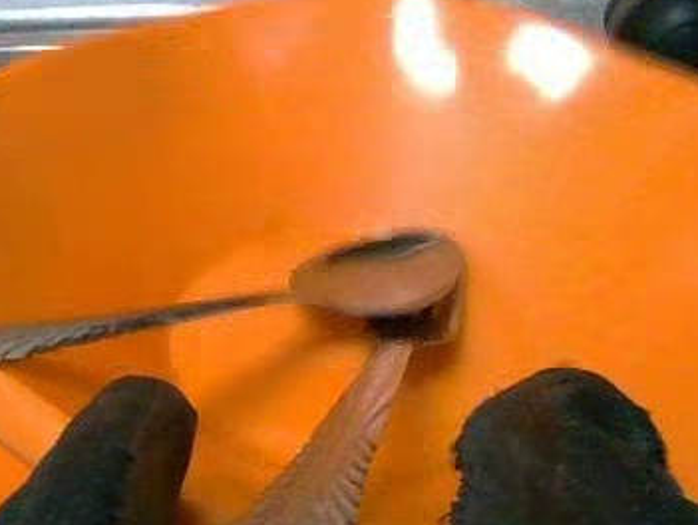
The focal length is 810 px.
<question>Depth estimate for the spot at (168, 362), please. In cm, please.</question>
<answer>19.4 cm</answer>
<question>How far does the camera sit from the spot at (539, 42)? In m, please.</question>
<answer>0.231 m</answer>
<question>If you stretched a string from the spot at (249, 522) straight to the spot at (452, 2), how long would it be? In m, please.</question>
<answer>0.184 m</answer>
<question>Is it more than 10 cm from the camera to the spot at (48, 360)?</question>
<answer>yes</answer>
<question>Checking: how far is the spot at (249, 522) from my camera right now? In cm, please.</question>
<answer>9.8 cm</answer>
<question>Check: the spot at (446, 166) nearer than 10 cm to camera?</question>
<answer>no</answer>
